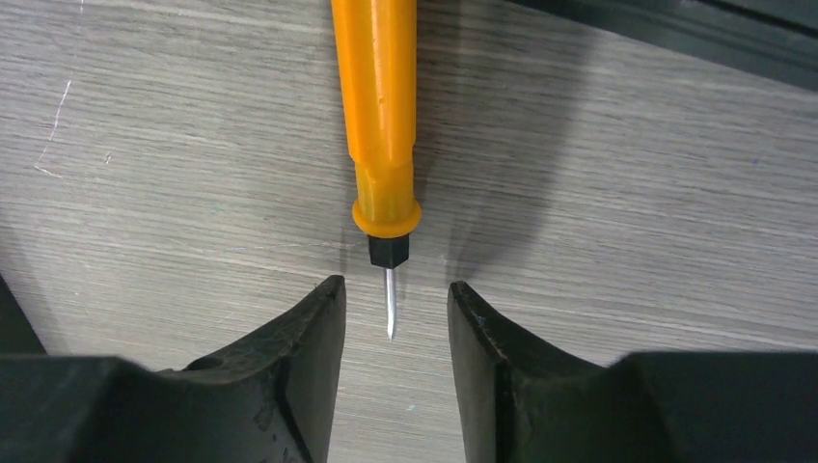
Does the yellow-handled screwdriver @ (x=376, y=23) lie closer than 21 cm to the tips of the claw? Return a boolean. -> true
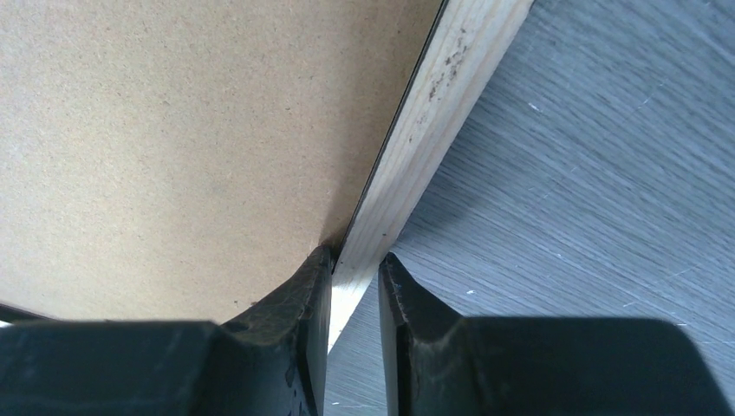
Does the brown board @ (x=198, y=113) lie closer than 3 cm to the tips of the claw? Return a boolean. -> false
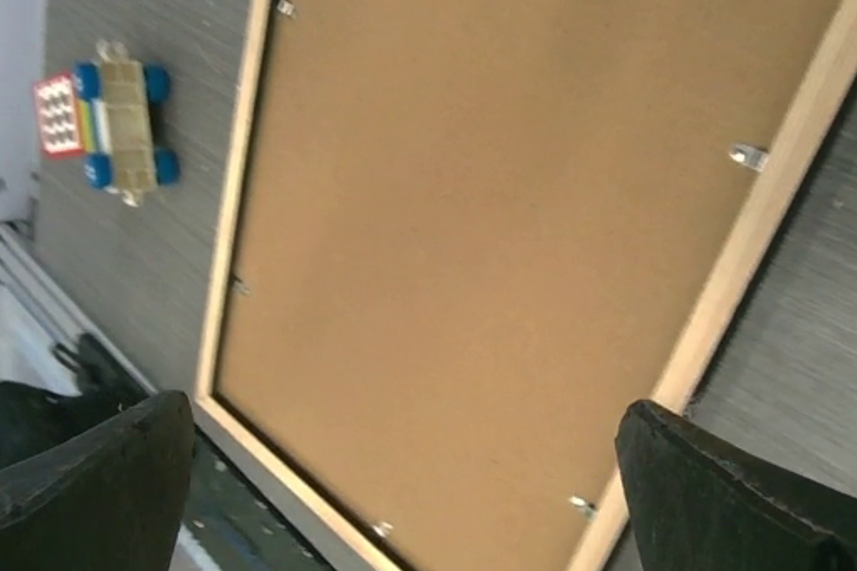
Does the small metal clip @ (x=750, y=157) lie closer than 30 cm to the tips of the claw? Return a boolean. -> true
